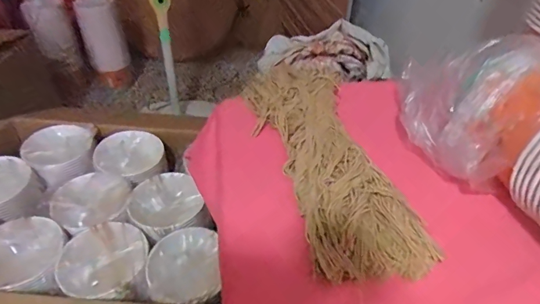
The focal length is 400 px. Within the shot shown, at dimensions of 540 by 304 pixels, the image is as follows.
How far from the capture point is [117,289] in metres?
0.71

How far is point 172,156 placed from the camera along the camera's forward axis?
96.0 cm

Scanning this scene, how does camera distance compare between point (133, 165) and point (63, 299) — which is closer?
point (63, 299)

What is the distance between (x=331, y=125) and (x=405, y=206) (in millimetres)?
135

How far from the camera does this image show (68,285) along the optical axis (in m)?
0.71

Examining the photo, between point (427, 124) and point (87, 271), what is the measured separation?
642 mm

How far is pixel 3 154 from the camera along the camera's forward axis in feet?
3.18

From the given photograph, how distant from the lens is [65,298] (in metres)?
0.70

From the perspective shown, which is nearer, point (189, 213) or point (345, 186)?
point (345, 186)

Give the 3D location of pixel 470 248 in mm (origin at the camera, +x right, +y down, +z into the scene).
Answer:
(226, 109, 450)

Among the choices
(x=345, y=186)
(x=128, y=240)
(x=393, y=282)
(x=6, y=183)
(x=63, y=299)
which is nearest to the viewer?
(x=393, y=282)

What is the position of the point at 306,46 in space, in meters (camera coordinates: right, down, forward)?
(0.109, -0.312, 1.175)

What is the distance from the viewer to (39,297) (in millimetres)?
703

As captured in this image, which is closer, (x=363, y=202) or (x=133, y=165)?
(x=363, y=202)

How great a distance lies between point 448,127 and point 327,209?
17.9cm

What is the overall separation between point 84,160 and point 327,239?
2.478ft

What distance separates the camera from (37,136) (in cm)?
99.6

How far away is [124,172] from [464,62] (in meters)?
0.77

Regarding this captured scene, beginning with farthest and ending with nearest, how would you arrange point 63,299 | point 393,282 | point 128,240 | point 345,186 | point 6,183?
point 6,183 > point 128,240 > point 63,299 > point 345,186 > point 393,282

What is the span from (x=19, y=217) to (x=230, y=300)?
615 mm

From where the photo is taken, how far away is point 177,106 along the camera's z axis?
192.6cm

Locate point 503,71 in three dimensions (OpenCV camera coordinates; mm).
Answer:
(267, -92, 457)

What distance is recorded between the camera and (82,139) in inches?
39.65
